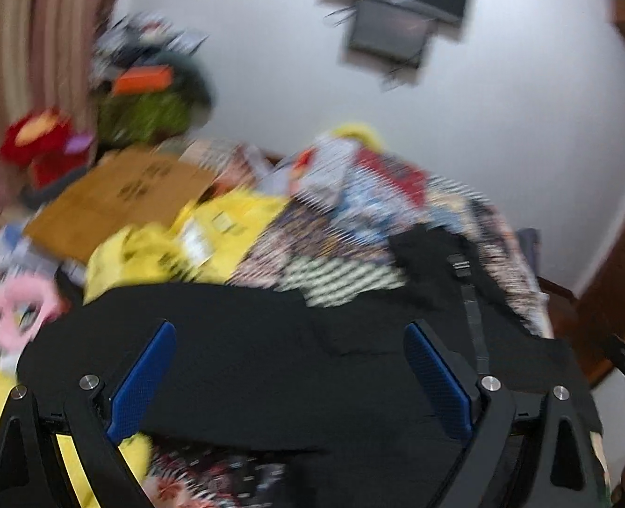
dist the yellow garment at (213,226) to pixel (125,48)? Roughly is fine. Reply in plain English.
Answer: The Euclidean distance from the yellow garment at (213,226) to pixel (125,48) measures 1.34 meters.
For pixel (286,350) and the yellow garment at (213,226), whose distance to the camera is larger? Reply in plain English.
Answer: For pixel (286,350) versus the yellow garment at (213,226), the deeper object is the yellow garment at (213,226).
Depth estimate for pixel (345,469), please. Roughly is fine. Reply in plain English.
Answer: The range from the camera to pixel (345,469) is 0.21 meters.
